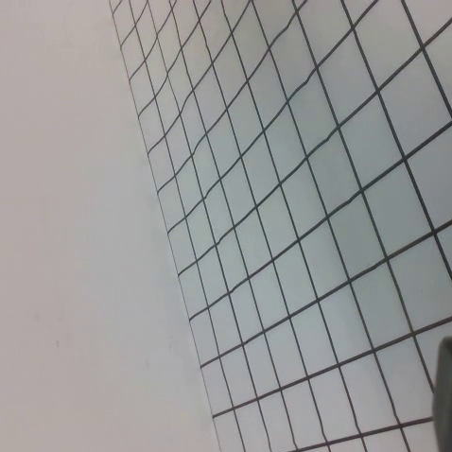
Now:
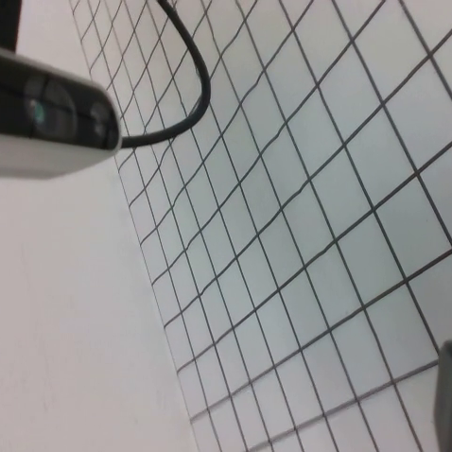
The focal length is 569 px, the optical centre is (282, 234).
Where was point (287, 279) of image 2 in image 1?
[308, 229]
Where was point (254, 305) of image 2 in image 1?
[272, 256]
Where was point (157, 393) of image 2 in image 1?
[169, 338]
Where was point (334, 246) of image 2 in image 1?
[360, 196]
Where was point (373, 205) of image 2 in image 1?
[405, 154]
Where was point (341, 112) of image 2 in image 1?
[377, 56]
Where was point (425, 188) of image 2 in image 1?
out of view
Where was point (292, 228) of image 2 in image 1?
[317, 177]
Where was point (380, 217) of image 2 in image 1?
[410, 166]
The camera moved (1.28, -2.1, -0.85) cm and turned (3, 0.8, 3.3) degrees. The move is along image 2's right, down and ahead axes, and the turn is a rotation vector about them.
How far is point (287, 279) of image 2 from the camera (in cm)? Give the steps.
Same point in image 1: (308, 229)
Lens distortion: small
Without the rotation = (308, 229) rotated by (-3, -0.8, -3.3) degrees = (301, 258)
Disparity in y = 258 - 279 = -21 px
Pixels from centre = 258 - 234 = 24 px
Depth = (focal length * move down - pixels from centre * move ahead) / disparity = (569 * (-2.1) - 24 * (-0.85)) / (-21) = (-1194.9 - (-20.4)) / (-21) = -1174.5 / (-21) = 55.9 cm
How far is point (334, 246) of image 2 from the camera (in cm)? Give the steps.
Same point in image 1: (360, 196)
Lens distortion: small
Without the rotation = (360, 196) rotated by (-3, -0.8, -3.3) degrees = (350, 222)
Disparity in y = 222 - 246 = -24 px
Pixels from centre = 222 - 234 = -12 px
Depth = (focal length * move down - pixels from centre * move ahead) / disparity = (569 * (-2.1) - (-12) * (-0.85)) / (-24) = (-1194.9 - 10.2) / (-24) = -1205.1 / (-24) = 50.2 cm
